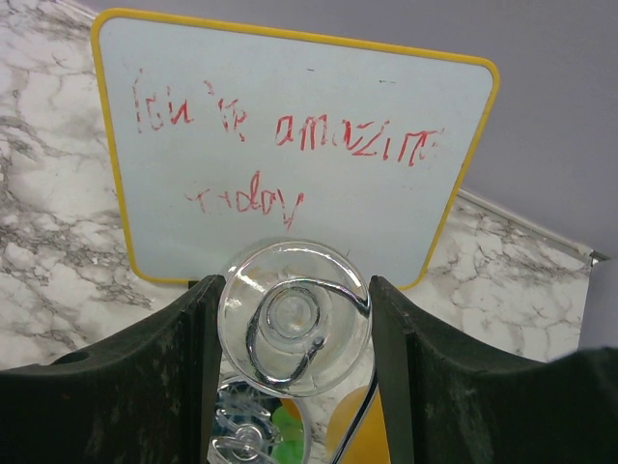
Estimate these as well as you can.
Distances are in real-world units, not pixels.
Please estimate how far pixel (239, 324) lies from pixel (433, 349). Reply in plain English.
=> Looks like 3.2 in.
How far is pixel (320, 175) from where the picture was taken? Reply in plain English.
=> Estimated at 15.0 in.
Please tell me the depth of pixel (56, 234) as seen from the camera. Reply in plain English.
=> Around 18.0 in.
